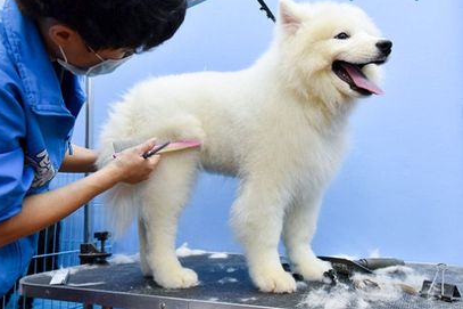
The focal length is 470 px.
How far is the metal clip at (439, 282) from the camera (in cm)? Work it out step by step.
Edge pixels: (419, 292), (460, 292)
Actual span ~ 10.7 cm
Span in the image = 460 - 419 = 41 px
Distance = focal length * actual span / span in the image = 470 * 10.7 / 41 = 122.7 cm
